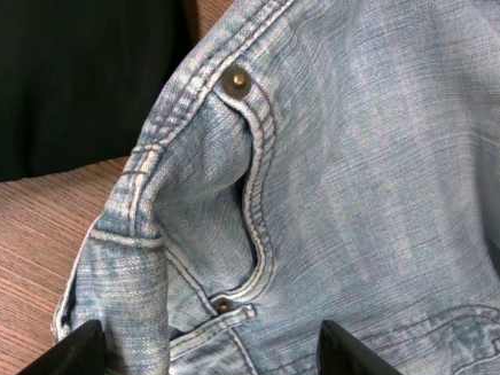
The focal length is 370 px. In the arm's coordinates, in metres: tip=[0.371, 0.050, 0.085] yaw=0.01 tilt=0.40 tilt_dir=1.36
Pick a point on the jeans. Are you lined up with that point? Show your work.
Jeans: at (348, 189)
Where the gripper would land: (199, 277)
Offset right in the image ≈ 0.070 m
Offset up in the image ≈ 0.037 m
Image right, in the arm's axes = (cos(yaw), sin(yaw)) = (cos(0.01), sin(0.01)) = (1.000, 0.010)
Image up, in the arm's axes = (-sin(yaw), cos(yaw)) = (-0.010, 1.000)
Move = offset right × image right + offset up × image up = 0.070 × (1.000, 0.010) + 0.037 × (-0.010, 1.000) = (0.070, 0.038) m
New position = tip + move = (0.371, 0.050) + (0.070, 0.038) = (0.441, 0.088) m
Distance to move = √(0.070² + 0.038²) = 0.080 m
Lined up (within 0.02 m)? 0.080 ≥ 0.02, so no
